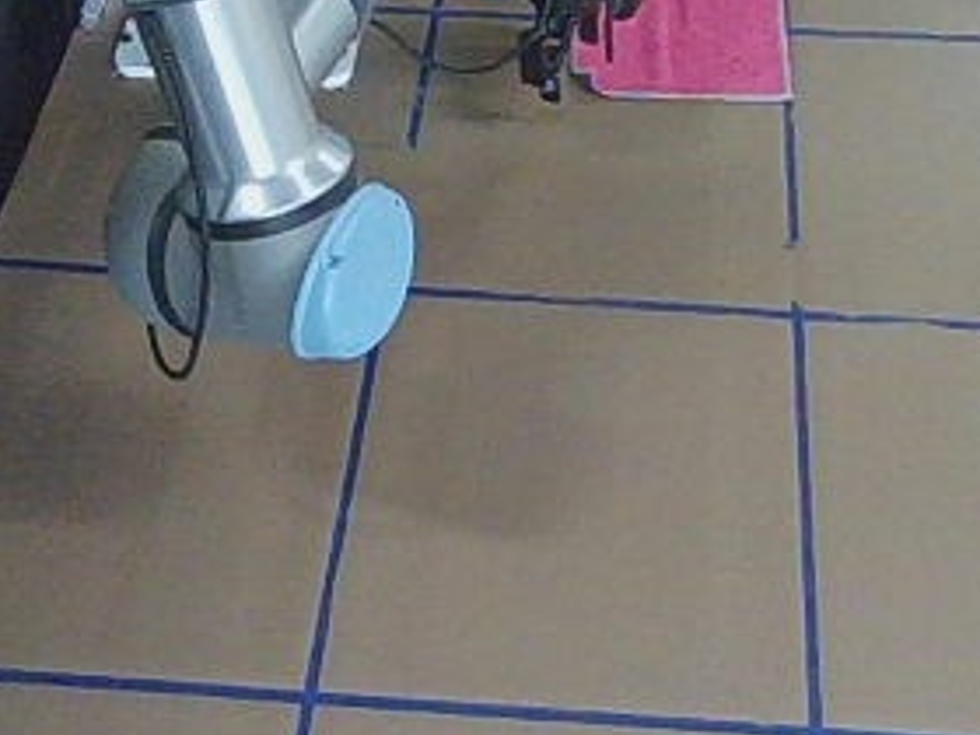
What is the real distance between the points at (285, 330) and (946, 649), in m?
0.59
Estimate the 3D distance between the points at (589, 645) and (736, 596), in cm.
12.9
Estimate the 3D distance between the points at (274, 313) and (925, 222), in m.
0.74
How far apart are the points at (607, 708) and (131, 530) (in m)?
0.43
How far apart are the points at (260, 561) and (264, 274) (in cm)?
36.2
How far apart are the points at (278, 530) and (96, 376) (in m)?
0.25
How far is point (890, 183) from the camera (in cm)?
133.0
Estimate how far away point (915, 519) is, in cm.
111.2
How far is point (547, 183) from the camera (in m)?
1.33
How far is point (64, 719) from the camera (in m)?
1.01
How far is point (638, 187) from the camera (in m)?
1.32
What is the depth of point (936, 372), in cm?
119.7
